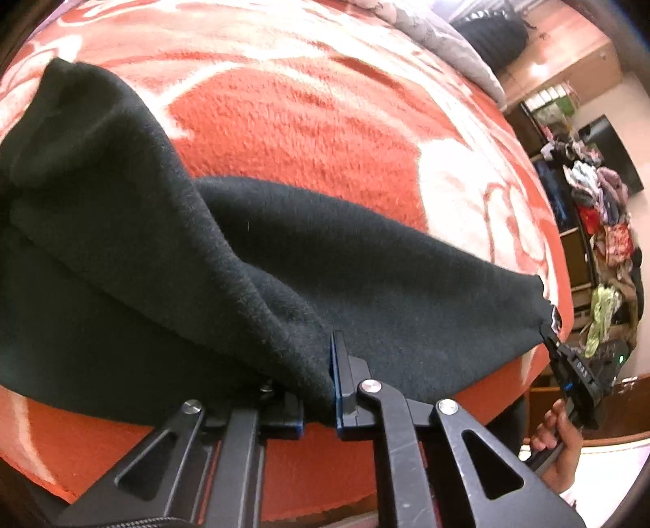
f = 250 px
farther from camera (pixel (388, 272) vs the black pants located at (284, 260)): Pixel (388, 272)
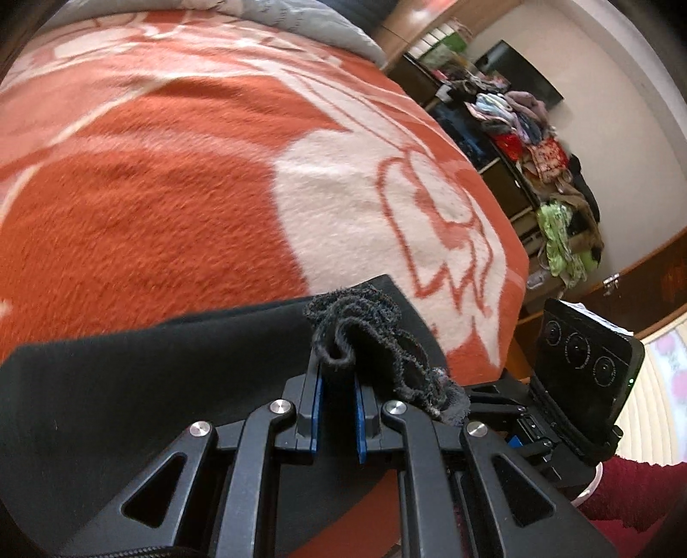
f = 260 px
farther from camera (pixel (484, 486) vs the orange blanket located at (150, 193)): The orange blanket located at (150, 193)
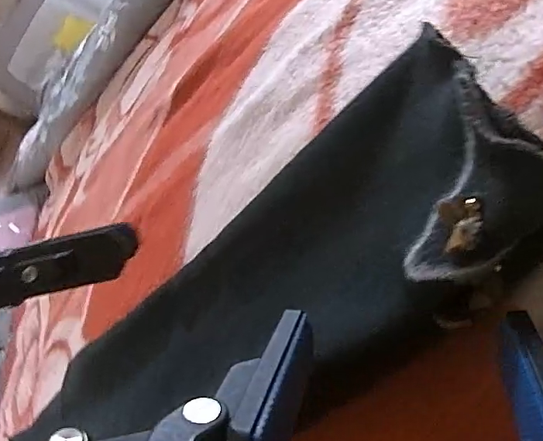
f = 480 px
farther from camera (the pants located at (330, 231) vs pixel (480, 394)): The pants located at (330, 231)
